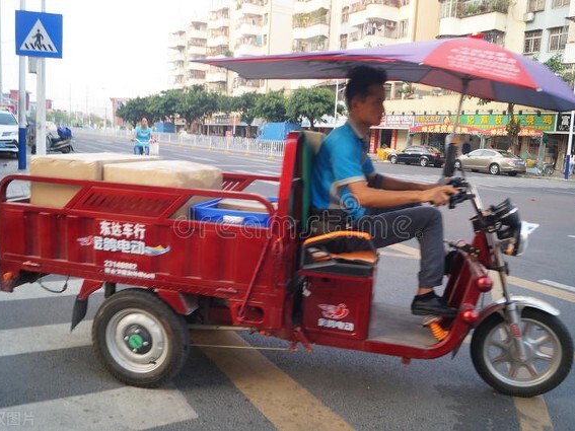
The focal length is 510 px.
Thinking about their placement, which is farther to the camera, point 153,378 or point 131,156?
point 131,156

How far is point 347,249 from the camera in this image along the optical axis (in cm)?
310

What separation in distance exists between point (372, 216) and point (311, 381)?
117cm

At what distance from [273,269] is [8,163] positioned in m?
16.2

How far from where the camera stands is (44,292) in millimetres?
4909

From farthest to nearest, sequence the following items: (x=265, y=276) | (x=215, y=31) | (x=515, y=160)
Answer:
(x=215, y=31)
(x=515, y=160)
(x=265, y=276)

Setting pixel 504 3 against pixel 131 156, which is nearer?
pixel 131 156

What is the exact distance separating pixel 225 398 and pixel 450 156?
82.8 inches

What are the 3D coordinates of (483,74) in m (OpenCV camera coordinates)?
(1.05, -0.75, 2.70)

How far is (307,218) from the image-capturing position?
3.34 meters

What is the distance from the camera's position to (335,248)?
311 cm

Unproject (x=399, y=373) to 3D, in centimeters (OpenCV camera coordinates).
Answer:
(78, 111, 355)

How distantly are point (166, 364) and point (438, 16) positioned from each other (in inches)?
1778

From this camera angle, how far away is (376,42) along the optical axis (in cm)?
4338

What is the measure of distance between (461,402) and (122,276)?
228cm

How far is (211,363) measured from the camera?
3600 millimetres

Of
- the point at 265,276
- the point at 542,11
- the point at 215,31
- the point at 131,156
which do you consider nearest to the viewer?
the point at 265,276

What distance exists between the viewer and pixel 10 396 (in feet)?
10.00

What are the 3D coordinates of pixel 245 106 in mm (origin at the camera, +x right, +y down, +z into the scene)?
(-4513, -11800, 55451)

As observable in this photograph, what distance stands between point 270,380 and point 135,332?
3.05 ft

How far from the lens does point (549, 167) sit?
2803 cm

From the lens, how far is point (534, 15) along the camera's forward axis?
32.8m

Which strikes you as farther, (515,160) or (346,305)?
(515,160)
